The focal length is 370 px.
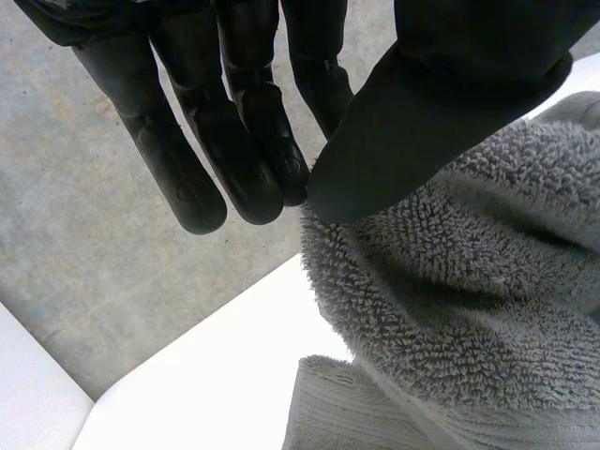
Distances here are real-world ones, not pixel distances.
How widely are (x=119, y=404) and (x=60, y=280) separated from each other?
0.235m

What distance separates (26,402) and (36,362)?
8.1cm

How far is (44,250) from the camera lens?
62.0 cm

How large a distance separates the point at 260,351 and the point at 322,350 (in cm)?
10.1

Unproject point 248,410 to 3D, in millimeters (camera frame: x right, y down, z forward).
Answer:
(-54, 190, 381)

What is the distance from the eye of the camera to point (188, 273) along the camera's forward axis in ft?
2.251

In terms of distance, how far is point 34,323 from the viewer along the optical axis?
2.052 feet

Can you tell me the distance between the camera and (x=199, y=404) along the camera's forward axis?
1.442 ft

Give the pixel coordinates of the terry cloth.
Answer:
[451,308]

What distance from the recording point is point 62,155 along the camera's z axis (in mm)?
610

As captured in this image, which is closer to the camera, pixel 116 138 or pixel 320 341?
pixel 320 341

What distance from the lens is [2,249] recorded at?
60.3 centimetres

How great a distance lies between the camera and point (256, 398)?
15.52 inches

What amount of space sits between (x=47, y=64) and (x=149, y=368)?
1.751 feet

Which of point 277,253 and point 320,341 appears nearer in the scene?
point 320,341

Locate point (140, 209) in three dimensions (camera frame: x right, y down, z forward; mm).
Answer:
(-285, -33, 652)

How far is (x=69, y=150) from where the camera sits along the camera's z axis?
0.612m

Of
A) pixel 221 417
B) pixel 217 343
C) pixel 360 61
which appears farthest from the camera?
pixel 360 61
